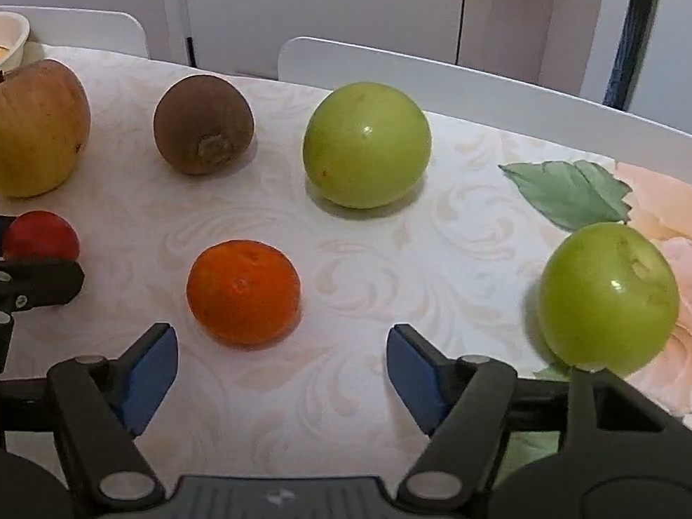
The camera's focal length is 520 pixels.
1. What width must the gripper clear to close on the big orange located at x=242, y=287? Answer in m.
0.04 metres.
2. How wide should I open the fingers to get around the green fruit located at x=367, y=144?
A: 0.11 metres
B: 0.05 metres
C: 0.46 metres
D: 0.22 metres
B: 0.05 metres
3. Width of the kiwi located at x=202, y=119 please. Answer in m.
0.05 metres.
